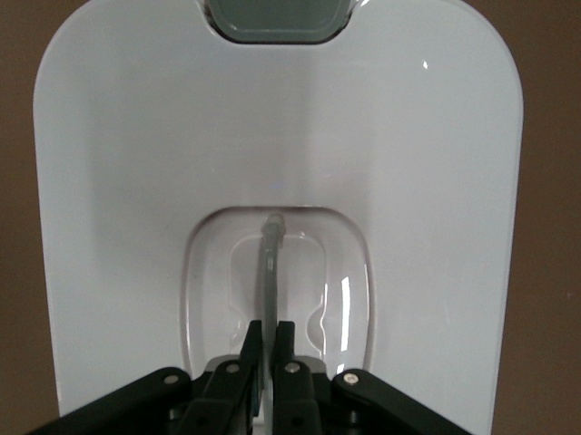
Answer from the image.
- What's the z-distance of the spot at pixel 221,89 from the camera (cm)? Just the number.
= 16.1
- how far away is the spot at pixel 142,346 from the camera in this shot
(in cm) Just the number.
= 18.2
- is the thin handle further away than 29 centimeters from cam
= No.
